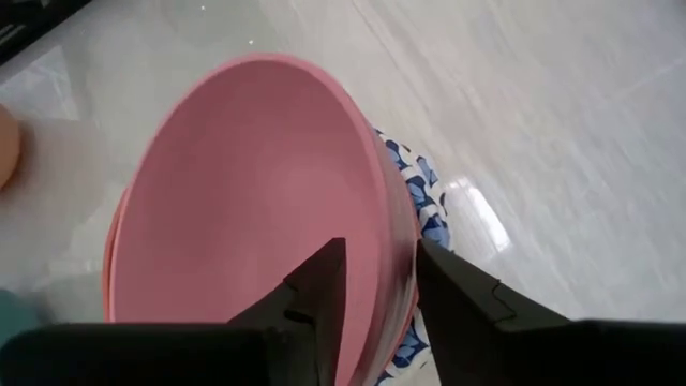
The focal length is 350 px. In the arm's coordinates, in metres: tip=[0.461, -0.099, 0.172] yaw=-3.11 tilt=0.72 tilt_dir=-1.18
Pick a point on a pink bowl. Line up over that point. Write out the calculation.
Pink bowl: at (268, 176)
Spot straight below the gripper: (421, 283)
Error right in the picture ~ -0.064 m
Error up in the picture ~ 0.047 m
Picture right, in the arm's axes = (cos(yaw), sin(yaw)) = (cos(-3.11), sin(-3.11)) = (-1.000, -0.032)
Picture up, in the arm's axes = (-sin(yaw), cos(yaw)) = (0.032, -1.000)
Move = error right * picture right + error up * picture up = -0.064 * (-1.000, -0.032) + 0.047 * (0.032, -1.000) = (0.066, -0.045) m
Target = tip + move = (0.461, -0.099) + (0.066, -0.045) = (0.527, -0.144) m
Length of the move = sqrt(0.066**2 + (-0.045)**2) = 0.080 m
Lined up to begin with (within 0.02 m)? 0.080 >= 0.02, so no
